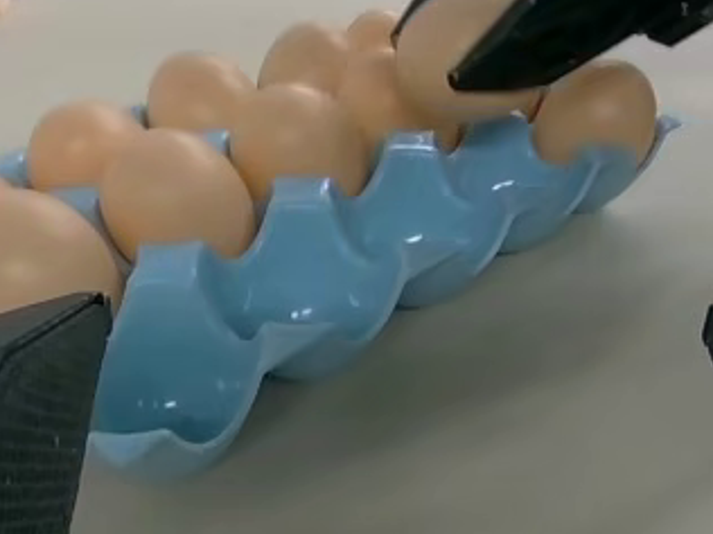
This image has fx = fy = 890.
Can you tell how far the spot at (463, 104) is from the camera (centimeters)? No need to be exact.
25 centimeters
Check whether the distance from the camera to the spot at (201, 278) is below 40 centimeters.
yes
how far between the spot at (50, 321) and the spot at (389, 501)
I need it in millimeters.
127 millimeters
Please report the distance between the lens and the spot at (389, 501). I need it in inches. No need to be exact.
8 inches
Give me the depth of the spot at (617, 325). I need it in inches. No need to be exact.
10 inches
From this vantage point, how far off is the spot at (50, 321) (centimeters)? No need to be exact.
9 centimeters
